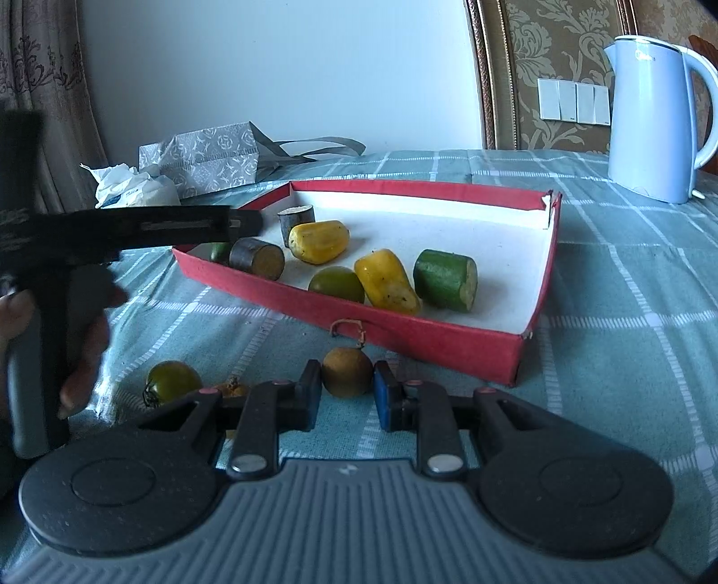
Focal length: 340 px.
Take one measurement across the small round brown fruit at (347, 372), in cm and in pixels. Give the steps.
Actual size ≈ 2.1 cm
Edge pixels: (347, 347), (347, 397)
Size in the image = 397 − 347 = 50 px
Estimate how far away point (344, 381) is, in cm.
12.9
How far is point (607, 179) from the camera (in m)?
0.369
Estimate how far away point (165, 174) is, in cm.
57.1
